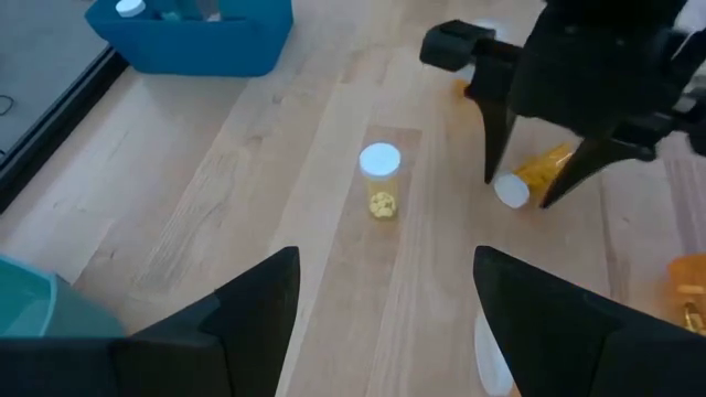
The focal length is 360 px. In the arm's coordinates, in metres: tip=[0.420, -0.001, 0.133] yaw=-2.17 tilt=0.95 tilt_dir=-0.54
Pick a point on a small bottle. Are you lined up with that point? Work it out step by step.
Small bottle: at (381, 158)
Spot straight below the gripper: (390, 355)
Offset right in the image ≈ -0.001 m
Offset up in the image ≈ 0.104 m
Image right, in the arm's axes = (cos(yaw), sin(yaw)) = (cos(-2.17), sin(-2.17)) = (-0.564, -0.826)
Image up, in the arm's axes = (-sin(yaw), cos(yaw)) = (0.826, -0.564)
Move = offset right · image right + offset up · image up = -0.001 · (-0.564, -0.826) + 0.104 · (0.826, -0.564) = (0.086, -0.058) m
Target = tip + move = (0.420, -0.001) + (0.086, -0.058) = (0.506, -0.059) m
Length of the move = √(0.086² + (-0.058)²) = 0.104 m
Lined up (within 0.02 m)? 0.104 ≥ 0.02, so no
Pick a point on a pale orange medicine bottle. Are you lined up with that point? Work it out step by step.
Pale orange medicine bottle: at (523, 183)
Spot straight below the gripper: (390, 355)
Offset right in the image ≈ 0.095 m
Offset up in the image ≈ 0.101 m
Image right, in the arm's axes = (cos(yaw), sin(yaw)) = (cos(-2.17), sin(-2.17)) = (-0.564, -0.826)
Image up, in the arm's axes = (-sin(yaw), cos(yaw)) = (0.826, -0.564)
Move = offset right · image right + offset up · image up = 0.095 · (-0.564, -0.826) + 0.101 · (0.826, -0.564) = (0.030, -0.135) m
Target = tip + move = (0.420, -0.001) + (0.030, -0.135) = (0.450, -0.136) m
Length of the move = √(0.030² + (-0.135)²) = 0.138 m
Lined up (within 0.02 m)? 0.138 ≥ 0.02, so no
